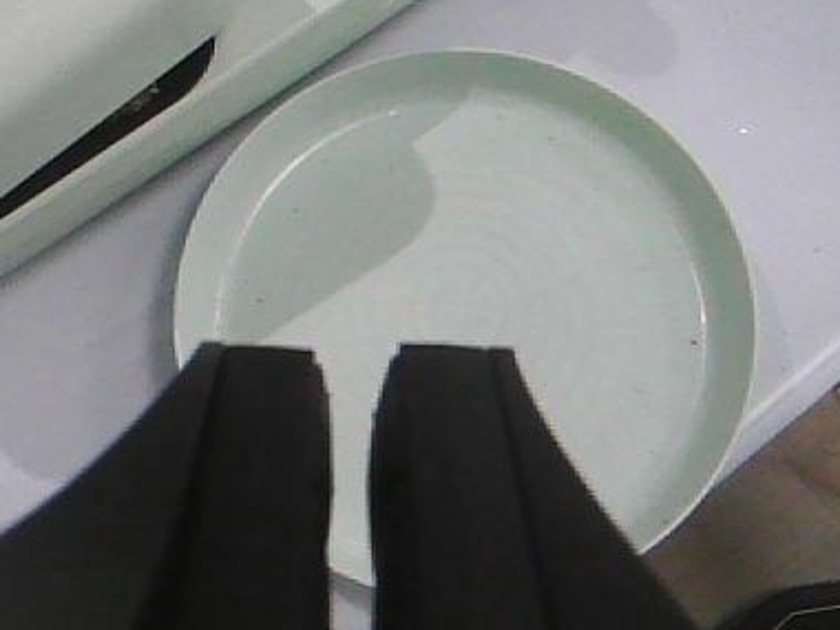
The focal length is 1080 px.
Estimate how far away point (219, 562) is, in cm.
7.9
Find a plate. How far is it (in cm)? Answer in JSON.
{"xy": [458, 195], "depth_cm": 38.0}
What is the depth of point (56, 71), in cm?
29.6
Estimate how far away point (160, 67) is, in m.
0.319
